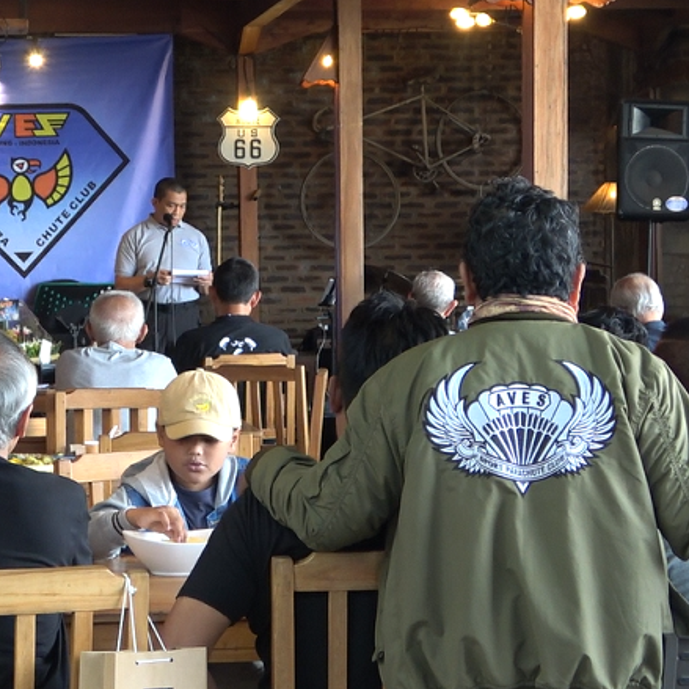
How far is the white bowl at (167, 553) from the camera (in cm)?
261.7
